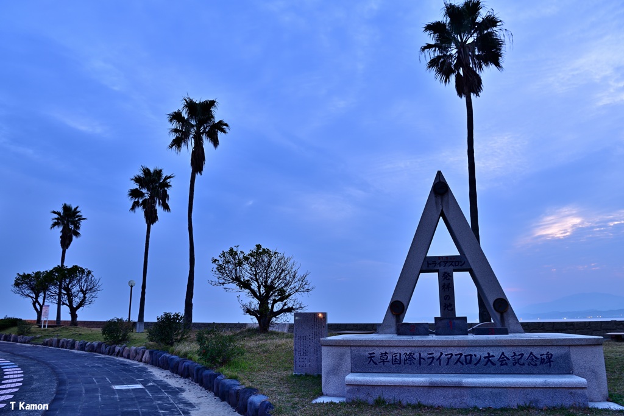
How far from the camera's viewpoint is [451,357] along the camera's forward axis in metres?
8.64

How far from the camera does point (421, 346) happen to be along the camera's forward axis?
8.78 meters

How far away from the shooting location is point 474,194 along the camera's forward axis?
17.9 metres

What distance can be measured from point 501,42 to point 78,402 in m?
21.3

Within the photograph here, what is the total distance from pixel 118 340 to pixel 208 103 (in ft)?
52.1

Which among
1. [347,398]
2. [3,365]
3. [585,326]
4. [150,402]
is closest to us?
[347,398]

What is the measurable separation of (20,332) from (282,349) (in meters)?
25.0

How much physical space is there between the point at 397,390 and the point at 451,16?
1786 cm

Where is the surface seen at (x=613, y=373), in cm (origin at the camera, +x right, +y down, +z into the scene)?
(771, 423, 1105)

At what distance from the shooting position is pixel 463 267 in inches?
446

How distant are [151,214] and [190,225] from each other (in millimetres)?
9757

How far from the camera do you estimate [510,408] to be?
7680 millimetres

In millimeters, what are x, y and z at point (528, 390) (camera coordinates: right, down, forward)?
(3900, 3301, 7801)

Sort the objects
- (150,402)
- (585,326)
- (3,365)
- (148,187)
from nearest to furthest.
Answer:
(150,402), (3,365), (585,326), (148,187)

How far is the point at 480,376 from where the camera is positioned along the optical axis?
8219 mm

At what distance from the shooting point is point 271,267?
22844 millimetres

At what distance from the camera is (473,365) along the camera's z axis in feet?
28.0

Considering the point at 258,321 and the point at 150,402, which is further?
the point at 258,321

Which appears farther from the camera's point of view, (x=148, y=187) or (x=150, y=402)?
(x=148, y=187)

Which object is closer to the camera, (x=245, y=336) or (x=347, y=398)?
(x=347, y=398)

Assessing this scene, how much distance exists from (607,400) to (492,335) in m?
2.19

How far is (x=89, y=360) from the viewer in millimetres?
18969

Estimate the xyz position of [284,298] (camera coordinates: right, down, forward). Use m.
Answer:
(-1.42, 4.72, 22.62)
